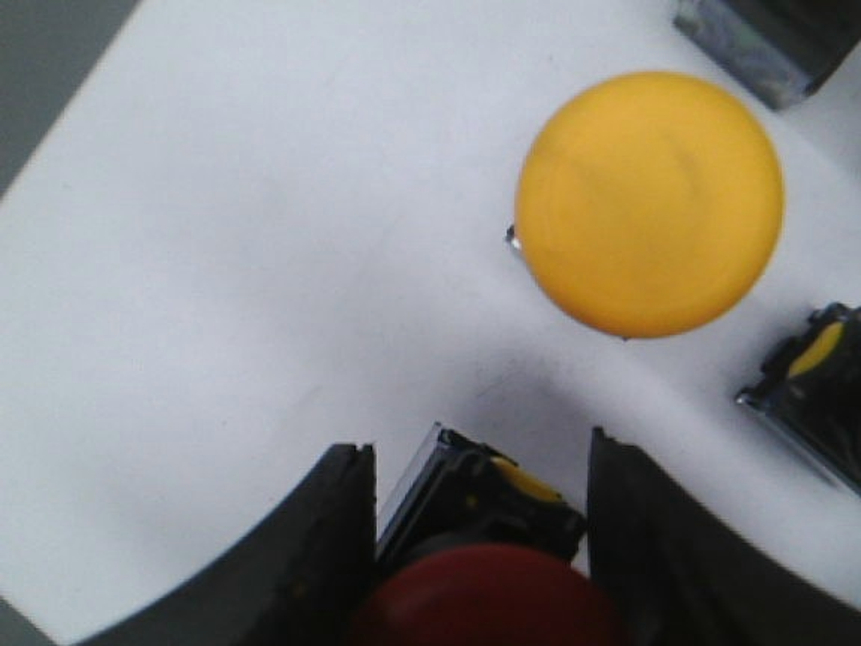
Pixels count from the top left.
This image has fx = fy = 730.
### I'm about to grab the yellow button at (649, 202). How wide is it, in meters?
0.037 meters, roughly.

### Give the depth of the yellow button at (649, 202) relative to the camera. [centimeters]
The depth is 10.3 centimeters.

